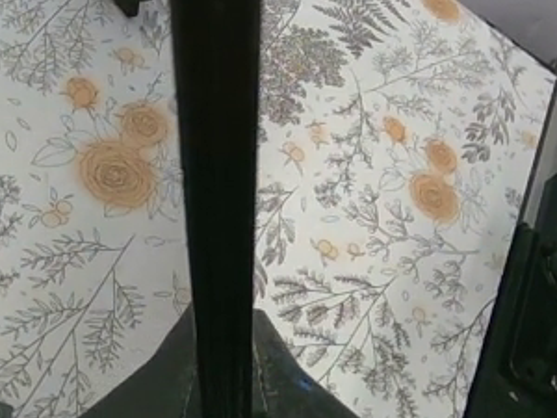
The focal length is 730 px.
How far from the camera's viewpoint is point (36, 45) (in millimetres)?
413

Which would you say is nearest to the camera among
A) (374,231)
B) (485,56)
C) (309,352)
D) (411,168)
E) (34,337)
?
(34,337)

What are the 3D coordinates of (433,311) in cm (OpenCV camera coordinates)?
(9.3, 6.2, 44.4)

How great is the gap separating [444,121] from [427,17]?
11.5cm

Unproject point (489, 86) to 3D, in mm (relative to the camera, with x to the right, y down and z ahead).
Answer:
(170, -99, 604)

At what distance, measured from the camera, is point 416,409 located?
15.73 inches

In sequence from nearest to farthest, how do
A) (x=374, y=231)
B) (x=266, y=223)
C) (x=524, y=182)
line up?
(x=266, y=223)
(x=374, y=231)
(x=524, y=182)

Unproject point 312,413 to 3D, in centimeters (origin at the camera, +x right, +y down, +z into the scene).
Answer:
(0.4, 2.6, 9.2)

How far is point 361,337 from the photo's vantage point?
0.408 metres

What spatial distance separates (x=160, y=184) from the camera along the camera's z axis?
1.316ft

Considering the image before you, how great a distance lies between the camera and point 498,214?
0.521 metres

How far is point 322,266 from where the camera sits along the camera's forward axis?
423mm

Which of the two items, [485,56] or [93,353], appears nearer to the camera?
[93,353]

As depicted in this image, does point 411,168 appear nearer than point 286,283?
No

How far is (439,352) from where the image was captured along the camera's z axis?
16.91 inches

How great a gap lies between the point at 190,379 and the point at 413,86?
1.577ft

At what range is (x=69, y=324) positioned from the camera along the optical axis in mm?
334

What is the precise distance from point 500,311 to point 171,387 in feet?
1.313

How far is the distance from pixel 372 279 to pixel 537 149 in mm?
232

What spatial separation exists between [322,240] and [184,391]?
337mm

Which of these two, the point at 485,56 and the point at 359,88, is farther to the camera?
the point at 485,56

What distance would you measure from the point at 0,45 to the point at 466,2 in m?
0.467

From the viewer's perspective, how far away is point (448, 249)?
0.479 meters
